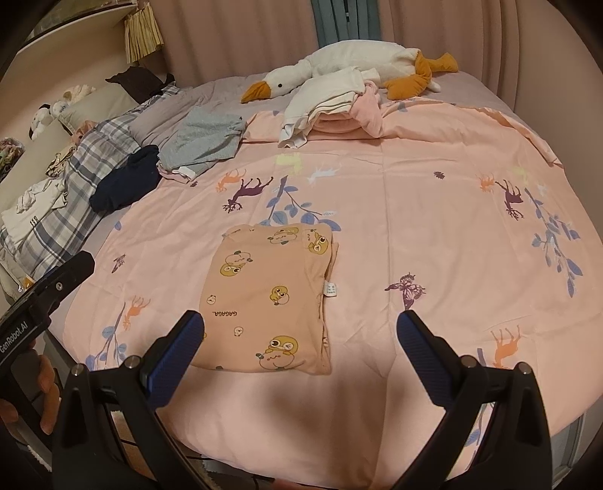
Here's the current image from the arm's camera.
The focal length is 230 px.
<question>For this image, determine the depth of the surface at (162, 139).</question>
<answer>It's about 731 millimetres away.</answer>
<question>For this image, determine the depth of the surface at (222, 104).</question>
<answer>It's about 882 millimetres away.</answer>
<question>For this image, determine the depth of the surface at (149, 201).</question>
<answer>It's about 556 millimetres away.</answer>
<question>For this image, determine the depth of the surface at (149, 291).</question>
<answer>It's about 357 millimetres away.</answer>
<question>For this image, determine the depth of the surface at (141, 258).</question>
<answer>It's about 417 millimetres away.</answer>
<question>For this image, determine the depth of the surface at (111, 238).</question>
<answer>It's about 496 millimetres away.</answer>
